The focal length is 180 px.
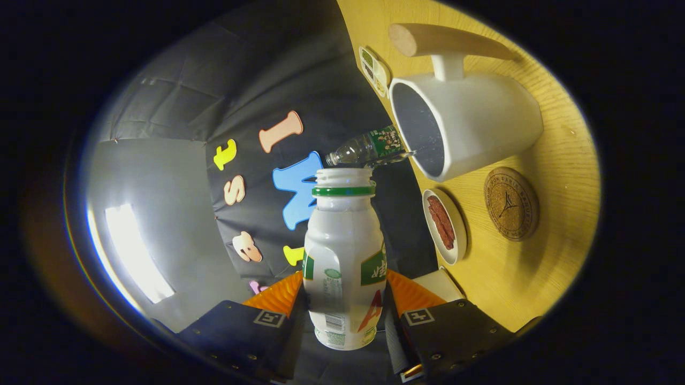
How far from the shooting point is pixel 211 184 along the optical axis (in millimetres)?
1009

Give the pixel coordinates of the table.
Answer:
(562, 160)

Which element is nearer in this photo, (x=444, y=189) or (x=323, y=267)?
(x=323, y=267)

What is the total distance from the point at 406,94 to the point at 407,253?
2.456 ft

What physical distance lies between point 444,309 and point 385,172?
2.282 ft

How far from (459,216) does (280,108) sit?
99.6 cm

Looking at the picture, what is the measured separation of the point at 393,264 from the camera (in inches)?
28.34

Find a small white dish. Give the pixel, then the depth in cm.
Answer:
(457, 224), 24.8 cm

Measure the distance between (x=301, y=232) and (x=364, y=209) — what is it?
2.635 ft

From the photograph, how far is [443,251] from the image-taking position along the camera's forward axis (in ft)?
1.163

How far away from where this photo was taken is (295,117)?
79.9cm

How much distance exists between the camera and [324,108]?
759 mm

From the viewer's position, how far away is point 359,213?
9.9cm

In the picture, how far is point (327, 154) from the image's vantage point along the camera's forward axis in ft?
2.572

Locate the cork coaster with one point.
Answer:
(511, 203)

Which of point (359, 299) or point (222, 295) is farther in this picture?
point (222, 295)

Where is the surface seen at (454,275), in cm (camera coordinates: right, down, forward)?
(28.2, 23.0, 35.8)

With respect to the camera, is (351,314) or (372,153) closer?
(351,314)

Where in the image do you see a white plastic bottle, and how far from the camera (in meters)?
(345, 267), 0.091 meters

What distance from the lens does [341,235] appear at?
94 mm

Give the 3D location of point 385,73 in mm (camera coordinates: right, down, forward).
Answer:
(80, -303, 269)

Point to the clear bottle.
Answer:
(369, 148)
